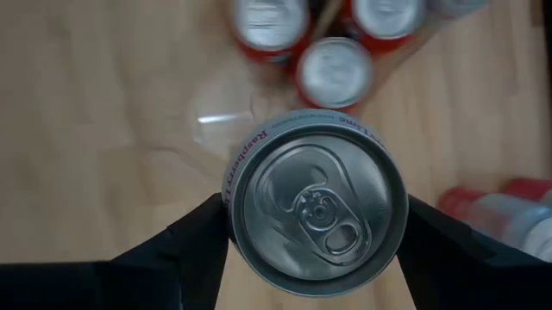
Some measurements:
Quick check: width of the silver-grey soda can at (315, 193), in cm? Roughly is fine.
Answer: 5 cm or so.
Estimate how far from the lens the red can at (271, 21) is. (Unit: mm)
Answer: Somewhere near 208 mm.
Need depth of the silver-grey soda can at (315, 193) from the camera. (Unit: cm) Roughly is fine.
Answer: Somewhere near 9 cm.
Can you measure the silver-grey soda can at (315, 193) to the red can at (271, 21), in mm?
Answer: I'd say 166 mm.
